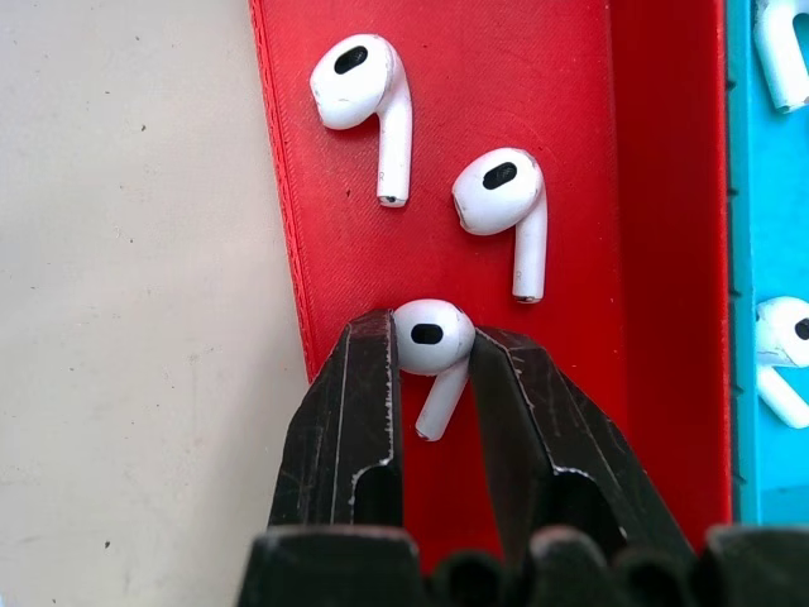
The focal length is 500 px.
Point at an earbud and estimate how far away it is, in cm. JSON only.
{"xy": [358, 81], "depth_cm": 8.8}
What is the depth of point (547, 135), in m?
0.102
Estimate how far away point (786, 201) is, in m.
0.106
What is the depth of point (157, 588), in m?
0.114
